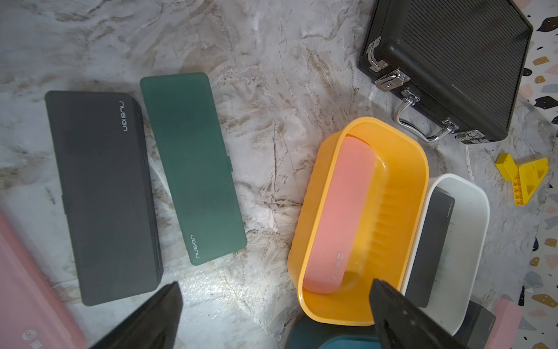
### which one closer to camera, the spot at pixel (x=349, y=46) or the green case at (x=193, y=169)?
green case at (x=193, y=169)

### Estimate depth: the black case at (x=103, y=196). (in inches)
7.5

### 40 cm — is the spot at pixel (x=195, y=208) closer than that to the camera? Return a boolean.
true

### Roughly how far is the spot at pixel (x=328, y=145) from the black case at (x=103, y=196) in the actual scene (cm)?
25.2

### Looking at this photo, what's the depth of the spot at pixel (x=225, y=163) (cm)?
22.8

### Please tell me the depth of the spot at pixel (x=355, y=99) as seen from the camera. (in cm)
31.0

